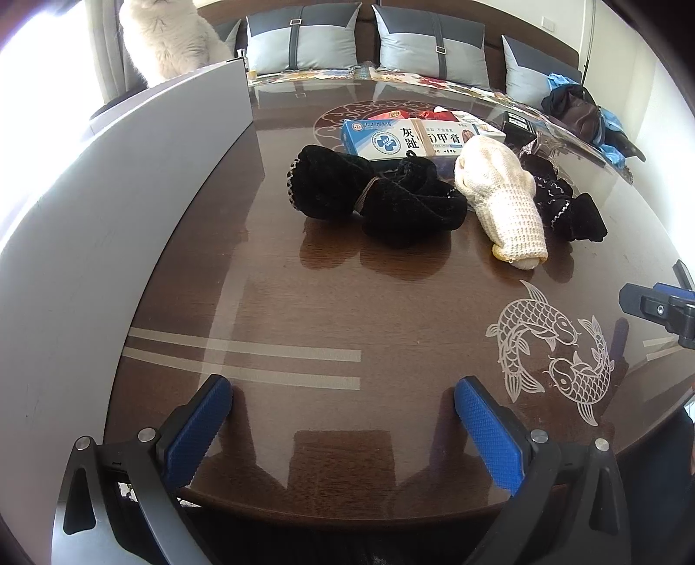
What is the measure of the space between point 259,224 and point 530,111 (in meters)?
1.36

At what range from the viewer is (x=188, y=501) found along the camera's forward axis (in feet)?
0.27

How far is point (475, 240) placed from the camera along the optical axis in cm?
16.4

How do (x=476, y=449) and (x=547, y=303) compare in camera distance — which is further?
(x=547, y=303)

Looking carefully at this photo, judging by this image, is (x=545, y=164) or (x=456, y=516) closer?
(x=456, y=516)

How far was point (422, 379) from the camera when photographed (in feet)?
0.38

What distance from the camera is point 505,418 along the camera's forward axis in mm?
73

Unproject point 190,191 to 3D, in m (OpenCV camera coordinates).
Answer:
(-0.128, -0.094, 0.189)

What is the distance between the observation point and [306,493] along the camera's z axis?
0.09 m

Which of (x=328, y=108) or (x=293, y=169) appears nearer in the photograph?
(x=293, y=169)

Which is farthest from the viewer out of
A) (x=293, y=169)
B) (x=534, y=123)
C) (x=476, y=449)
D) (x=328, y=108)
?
(x=534, y=123)

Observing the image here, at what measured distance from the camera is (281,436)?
0.10 metres

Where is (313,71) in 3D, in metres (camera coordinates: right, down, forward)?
(-0.116, -0.999, 0.841)

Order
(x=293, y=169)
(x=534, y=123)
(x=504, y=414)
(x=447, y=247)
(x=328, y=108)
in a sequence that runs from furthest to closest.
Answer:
(x=534, y=123), (x=328, y=108), (x=447, y=247), (x=293, y=169), (x=504, y=414)

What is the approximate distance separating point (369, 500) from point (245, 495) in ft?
0.17

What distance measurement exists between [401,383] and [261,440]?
0.07 metres

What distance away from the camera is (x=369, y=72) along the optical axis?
0.82 meters

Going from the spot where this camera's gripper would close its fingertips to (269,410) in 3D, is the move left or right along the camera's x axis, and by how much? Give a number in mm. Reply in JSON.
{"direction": "left", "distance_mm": 31}

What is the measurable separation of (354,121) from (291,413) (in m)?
0.21

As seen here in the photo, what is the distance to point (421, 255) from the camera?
0.16 metres

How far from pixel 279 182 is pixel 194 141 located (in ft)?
0.30

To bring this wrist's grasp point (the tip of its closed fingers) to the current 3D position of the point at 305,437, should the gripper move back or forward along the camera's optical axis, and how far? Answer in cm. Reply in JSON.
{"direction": "back", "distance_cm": 2.8}

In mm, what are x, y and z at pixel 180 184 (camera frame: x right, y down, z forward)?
(-128, -93, 173)

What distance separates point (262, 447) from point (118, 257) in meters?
0.13

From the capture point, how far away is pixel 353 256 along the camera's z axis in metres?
0.16

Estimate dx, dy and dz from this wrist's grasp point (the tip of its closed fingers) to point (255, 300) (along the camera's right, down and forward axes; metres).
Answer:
(-0.046, -0.035, 0.009)

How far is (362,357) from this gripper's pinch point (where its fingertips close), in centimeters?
1.6
